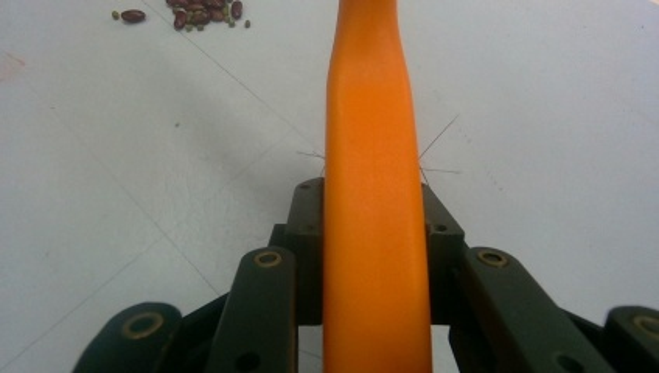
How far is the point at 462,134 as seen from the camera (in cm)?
21.2

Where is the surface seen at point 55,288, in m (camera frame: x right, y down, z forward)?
(-0.129, 0.048, 0.158)

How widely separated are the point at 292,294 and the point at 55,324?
154mm

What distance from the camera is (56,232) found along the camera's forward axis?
0.168m

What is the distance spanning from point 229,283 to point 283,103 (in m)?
0.112

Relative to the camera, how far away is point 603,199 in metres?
0.200

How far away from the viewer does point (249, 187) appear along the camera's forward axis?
0.611 feet

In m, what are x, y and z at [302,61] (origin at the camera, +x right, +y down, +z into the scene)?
(-0.018, -0.084, 0.227)

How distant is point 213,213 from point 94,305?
6.7 cm

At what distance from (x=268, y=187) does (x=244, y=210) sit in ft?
0.059

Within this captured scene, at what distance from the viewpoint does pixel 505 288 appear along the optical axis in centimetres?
6.2

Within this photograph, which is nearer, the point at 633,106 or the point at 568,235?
the point at 568,235

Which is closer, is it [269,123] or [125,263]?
[125,263]

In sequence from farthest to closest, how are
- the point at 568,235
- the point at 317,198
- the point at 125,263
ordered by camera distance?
the point at 568,235
the point at 125,263
the point at 317,198

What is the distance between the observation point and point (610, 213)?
0.645 ft

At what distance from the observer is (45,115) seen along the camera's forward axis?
195mm

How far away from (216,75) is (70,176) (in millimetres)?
101

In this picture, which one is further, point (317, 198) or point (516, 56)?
point (516, 56)

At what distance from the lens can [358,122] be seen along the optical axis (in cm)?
8.5

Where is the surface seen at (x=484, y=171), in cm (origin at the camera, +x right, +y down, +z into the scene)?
(9.3, -0.9, 20.2)

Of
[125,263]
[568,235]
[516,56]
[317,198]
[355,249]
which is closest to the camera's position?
[355,249]

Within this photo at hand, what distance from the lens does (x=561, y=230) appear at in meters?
0.190

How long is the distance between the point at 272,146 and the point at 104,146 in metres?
0.094
